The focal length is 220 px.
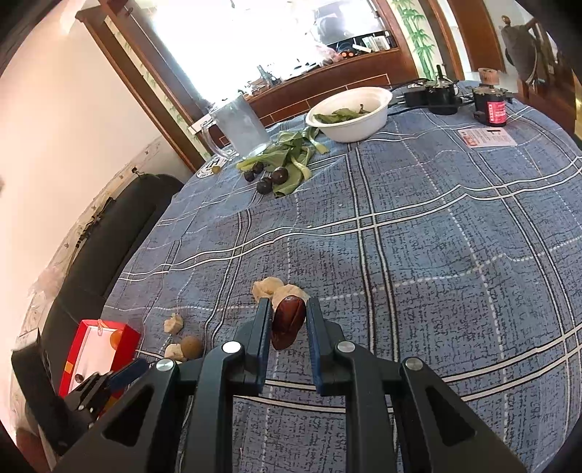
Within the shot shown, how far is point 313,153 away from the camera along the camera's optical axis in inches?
13.36

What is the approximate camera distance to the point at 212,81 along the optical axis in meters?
1.043

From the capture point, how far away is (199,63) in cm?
94.5

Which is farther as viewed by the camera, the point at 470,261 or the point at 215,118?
the point at 215,118

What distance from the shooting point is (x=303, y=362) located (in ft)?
0.457

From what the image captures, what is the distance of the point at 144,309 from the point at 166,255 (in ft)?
0.358

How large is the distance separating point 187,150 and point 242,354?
1616 millimetres

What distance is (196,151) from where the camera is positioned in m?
1.408

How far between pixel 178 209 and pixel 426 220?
50.5cm

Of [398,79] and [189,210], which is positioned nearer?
[189,210]

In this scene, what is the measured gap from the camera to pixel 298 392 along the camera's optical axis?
0.414ft

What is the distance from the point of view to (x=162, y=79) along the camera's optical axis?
90.2 cm

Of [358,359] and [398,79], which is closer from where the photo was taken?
[358,359]

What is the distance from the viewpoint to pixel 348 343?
0.077 metres

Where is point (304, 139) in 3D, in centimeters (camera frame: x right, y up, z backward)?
(3.1, 20.3, -39.2)

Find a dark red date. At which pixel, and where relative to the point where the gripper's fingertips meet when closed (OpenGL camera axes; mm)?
[288,321], offset (-1, -3, 17)

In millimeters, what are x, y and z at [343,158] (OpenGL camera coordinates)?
(71, 112, -267)

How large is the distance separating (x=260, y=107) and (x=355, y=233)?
3.304 ft
